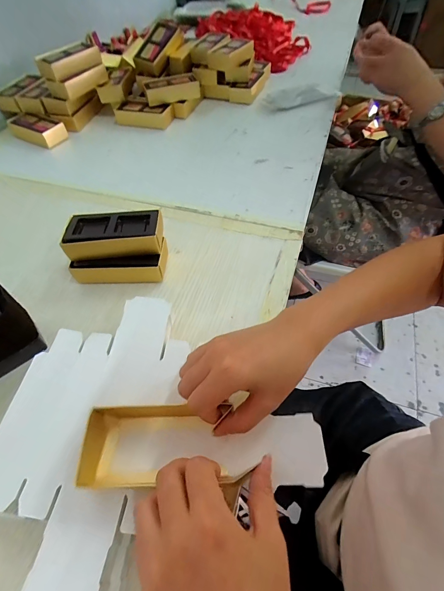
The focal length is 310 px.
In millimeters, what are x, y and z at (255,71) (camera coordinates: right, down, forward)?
(80, -540, 739)

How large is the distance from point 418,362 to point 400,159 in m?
0.722

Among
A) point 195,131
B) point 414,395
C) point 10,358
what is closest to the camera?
point 10,358

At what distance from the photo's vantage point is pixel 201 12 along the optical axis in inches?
40.85

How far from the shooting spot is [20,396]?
0.286 meters

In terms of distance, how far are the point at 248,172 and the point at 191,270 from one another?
0.281m

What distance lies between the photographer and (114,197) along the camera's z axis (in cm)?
51.7

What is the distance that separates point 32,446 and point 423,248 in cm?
41.5

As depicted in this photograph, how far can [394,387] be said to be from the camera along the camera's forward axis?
105.6cm

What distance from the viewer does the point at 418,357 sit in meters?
1.092

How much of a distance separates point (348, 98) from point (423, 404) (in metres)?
1.266

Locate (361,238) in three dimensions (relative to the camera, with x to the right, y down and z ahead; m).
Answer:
(0.339, -0.140, 0.751)

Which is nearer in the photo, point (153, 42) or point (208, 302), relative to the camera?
point (208, 302)

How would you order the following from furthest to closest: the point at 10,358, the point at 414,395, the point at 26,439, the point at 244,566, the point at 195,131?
the point at 414,395 > the point at 195,131 > the point at 10,358 > the point at 26,439 > the point at 244,566

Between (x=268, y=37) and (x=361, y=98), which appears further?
(x=361, y=98)

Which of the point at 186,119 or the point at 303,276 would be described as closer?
the point at 186,119

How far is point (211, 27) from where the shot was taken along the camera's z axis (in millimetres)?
891

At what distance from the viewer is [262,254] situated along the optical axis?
43.2 cm

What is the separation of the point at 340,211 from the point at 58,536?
2.595 feet

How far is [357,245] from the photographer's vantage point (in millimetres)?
754

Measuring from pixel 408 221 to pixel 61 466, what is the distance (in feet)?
2.626

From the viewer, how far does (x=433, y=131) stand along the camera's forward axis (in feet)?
1.941

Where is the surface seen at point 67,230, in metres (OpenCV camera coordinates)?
(-0.188, -0.079, 0.373)
